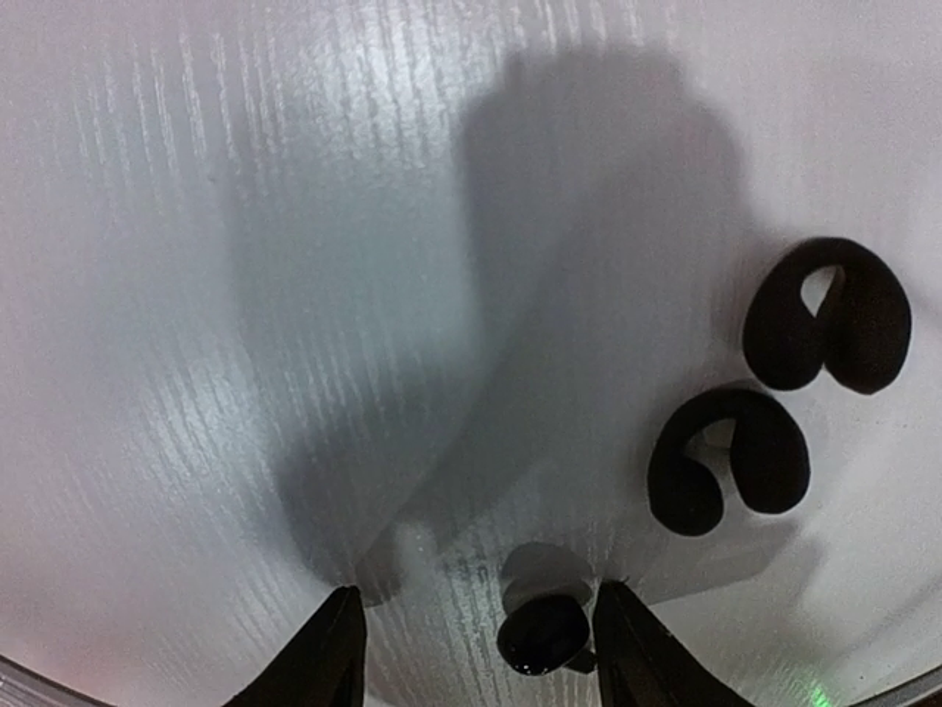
- How far am I from the small blurred dark earbud, measured at the fingertips? Use centimeters. Digits only.
= 1.5
